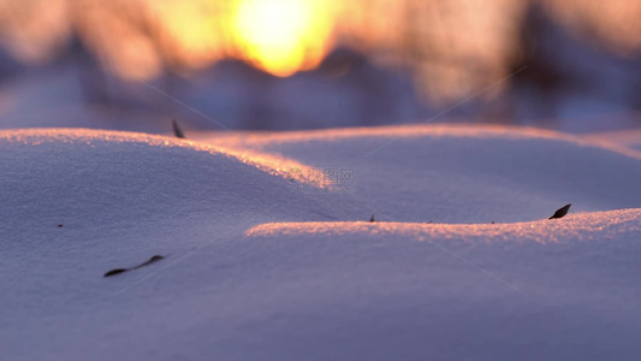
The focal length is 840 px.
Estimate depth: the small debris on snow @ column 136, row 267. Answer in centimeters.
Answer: 60.3
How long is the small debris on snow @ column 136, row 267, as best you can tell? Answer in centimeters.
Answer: 4.5
